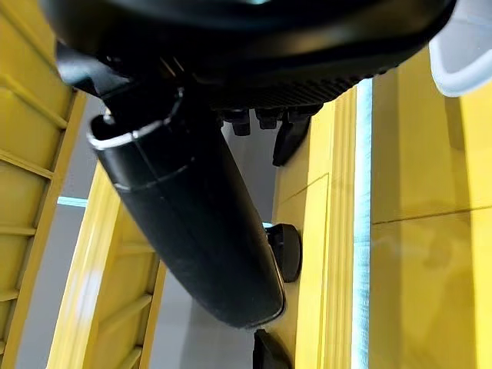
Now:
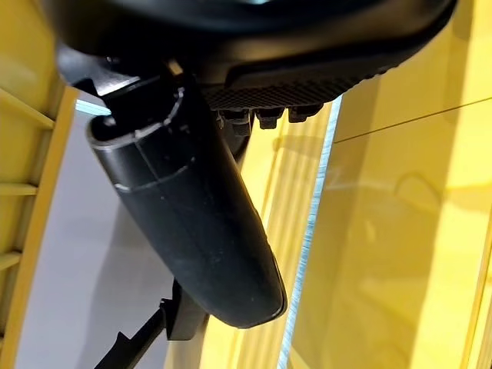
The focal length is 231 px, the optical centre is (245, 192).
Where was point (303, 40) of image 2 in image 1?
on the gripper
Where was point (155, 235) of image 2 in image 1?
on the gripper
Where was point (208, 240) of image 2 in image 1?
on the gripper
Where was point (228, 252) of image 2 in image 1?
on the gripper
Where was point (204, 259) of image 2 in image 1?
on the gripper
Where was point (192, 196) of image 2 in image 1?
on the gripper
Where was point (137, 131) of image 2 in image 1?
on the gripper
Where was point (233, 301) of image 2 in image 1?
on the gripper
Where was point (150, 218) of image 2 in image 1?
on the gripper
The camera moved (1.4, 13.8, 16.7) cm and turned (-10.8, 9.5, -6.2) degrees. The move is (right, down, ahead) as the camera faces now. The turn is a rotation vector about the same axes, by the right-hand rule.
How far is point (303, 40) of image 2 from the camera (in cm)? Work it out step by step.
Match in image 1: it moves with the camera, so can't triangulate
Estimated depth ≈ 4.3 cm
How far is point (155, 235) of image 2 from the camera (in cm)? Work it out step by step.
Match in image 1: it moves with the camera, so can't triangulate
Estimated depth ≈ 5.9 cm
